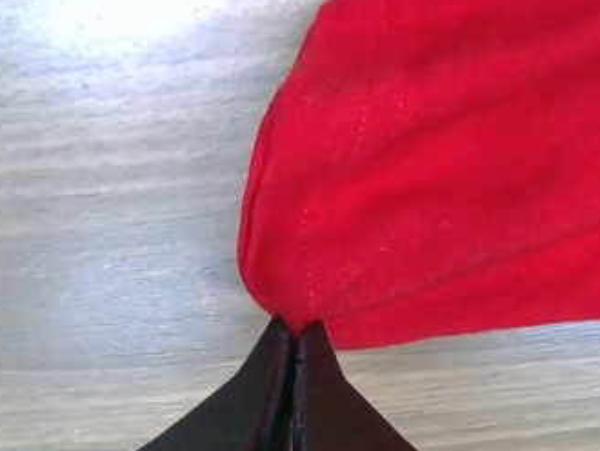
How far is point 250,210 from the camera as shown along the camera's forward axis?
0.171 metres

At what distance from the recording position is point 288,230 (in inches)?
6.66

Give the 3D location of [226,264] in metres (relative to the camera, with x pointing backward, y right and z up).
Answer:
(-0.182, -0.019, -0.010)

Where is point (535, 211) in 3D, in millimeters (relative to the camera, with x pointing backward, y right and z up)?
(-163, 55, 3)

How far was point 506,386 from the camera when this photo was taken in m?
0.187

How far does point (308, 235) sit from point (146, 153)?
45mm

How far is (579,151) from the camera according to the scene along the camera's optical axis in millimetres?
162

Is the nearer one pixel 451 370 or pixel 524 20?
pixel 524 20

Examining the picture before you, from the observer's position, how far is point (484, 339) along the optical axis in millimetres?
184

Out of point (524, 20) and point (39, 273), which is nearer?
point (524, 20)

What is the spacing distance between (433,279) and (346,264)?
2.1 cm

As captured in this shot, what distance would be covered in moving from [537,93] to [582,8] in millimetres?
21

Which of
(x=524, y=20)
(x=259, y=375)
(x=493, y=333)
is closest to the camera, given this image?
(x=259, y=375)

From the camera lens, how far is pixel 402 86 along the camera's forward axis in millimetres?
158

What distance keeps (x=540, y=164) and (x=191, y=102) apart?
8.3 cm

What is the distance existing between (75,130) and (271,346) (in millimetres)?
82

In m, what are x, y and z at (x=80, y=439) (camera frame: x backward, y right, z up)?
(-0.196, -0.060, -0.059)

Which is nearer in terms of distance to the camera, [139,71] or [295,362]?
[295,362]

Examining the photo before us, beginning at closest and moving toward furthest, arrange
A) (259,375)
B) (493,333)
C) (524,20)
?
(259,375) → (524,20) → (493,333)

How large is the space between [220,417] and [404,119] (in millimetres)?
90

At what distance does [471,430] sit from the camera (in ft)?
0.625

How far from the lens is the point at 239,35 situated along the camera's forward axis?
16.8 cm

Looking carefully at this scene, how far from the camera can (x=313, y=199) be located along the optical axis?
167 millimetres
